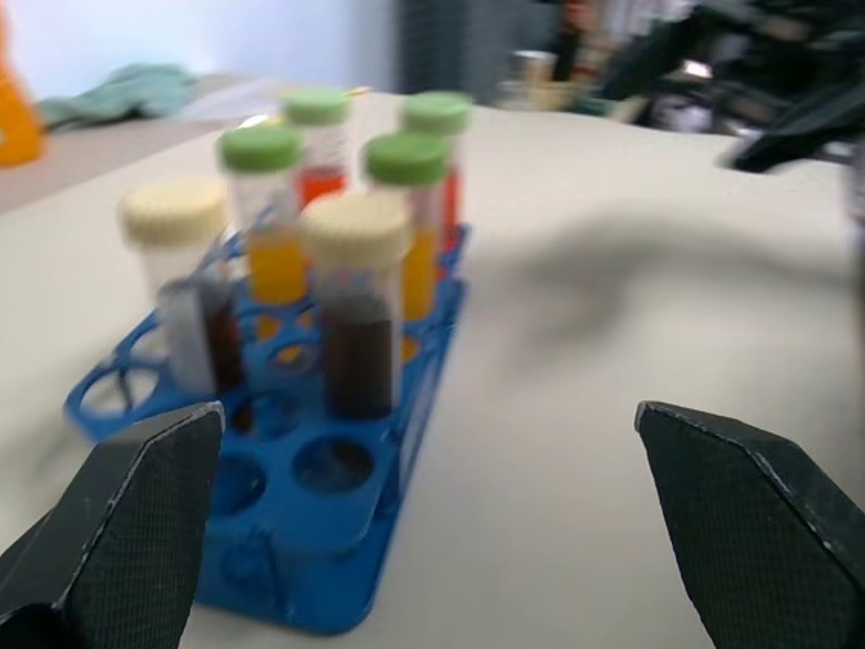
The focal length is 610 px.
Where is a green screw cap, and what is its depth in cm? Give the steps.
Location: (437, 114)
Endpoints: (402, 114), (470, 114)
Size in the image = 470 - 402 = 68 px
Real size: about 3.2 cm
Distance = focal length * real size / size in the image = 610 * 3.2 / 68 = 28.7 cm
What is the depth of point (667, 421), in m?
0.092
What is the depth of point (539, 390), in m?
0.305
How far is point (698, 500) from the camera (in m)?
0.084
